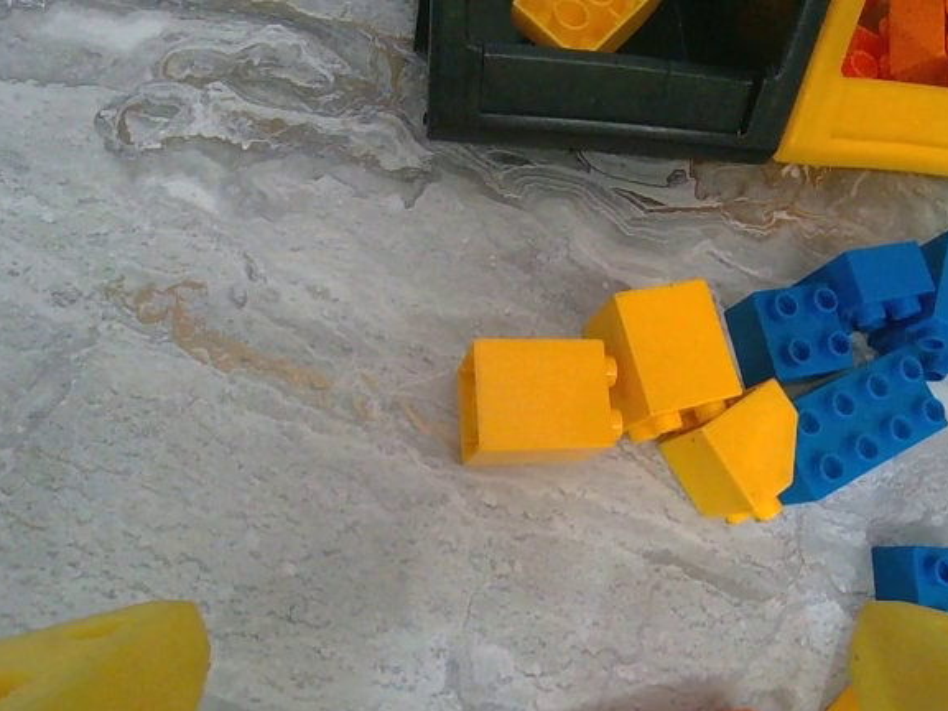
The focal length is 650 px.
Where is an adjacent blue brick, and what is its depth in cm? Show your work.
Location: (863, 418)
Edges: (826, 383), (870, 468)
Span in pixels = sqrt((870 - 826)**2 + (468 - 383)**2) = 96 px
Real span ~ 3.1 cm
Distance = focal length * real span / span in pixels = 650 * 3.1 / 96 = 21.0 cm
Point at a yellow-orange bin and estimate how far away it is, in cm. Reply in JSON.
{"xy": [881, 124], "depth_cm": 22.4}
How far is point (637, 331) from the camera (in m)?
0.19
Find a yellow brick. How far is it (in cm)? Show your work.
Location: (662, 333)
Edges: (639, 291), (689, 423)
Span in pixels = sqrt((689 - 639)**2 + (423 - 291)**2) = 141 px
Real span ~ 4.4 cm
Distance = focal length * real span / span in pixels = 650 * 4.4 / 141 = 20.3 cm
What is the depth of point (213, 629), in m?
0.17
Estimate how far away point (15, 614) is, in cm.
16.5
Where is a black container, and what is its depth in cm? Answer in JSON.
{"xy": [701, 83], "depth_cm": 20.5}
